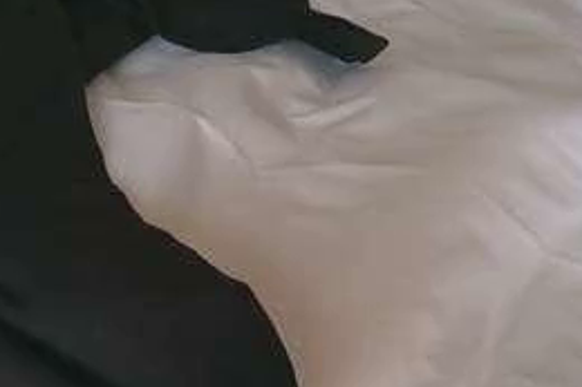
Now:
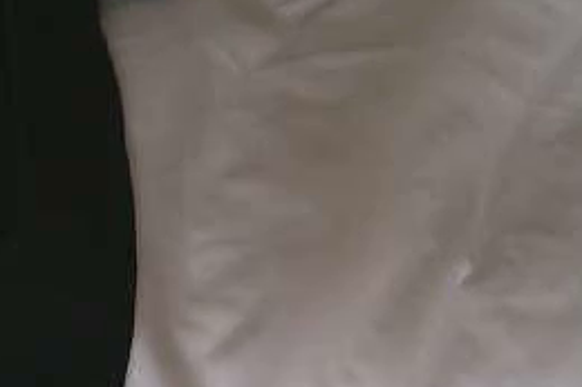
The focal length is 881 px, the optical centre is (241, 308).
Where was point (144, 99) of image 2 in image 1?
[135, 169]
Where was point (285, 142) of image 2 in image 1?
[281, 239]
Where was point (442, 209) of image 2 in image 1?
[445, 338]
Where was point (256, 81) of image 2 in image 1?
[260, 177]
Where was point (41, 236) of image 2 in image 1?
out of view
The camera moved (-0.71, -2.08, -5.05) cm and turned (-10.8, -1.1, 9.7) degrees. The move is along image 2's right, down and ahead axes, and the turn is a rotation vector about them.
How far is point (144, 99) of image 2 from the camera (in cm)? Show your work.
Same point in image 1: (135, 169)
Lens distortion: small
With the camera's turn undone = (135, 169) rotated by (10.8, 1.1, -9.7) degrees = (110, 13)
Parallax in y = 13 − 99 = -86 px
Pixels from centre = 13 − 308 = -295 px
Depth = (focal length × move down − pixels from centre × move ahead) / parallax = (881 × (-2.08) − (-295) × (-5.05)) / (-86) = (-1832.48 − 1489.75) / (-86) = -3322.23 / (-86) = 38.6 cm
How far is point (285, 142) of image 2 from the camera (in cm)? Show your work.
Same point in image 1: (281, 239)
Lens distortion: small
With the camera's turn undone = (281, 239) rotated by (10.8, 1.1, -9.7) degrees = (273, 60)
Parallax in y = 60 − 142 = -82 px
Pixels from centre = 60 − 308 = -248 px
Depth = (focal length × move down − pixels from centre × move ahead) / parallax = (881 × (-2.08) − (-248) × (-5.05)) / (-82) = (-1832.48 − 1252.4) / (-82) = -3084.88 / (-82) = 37.6 cm
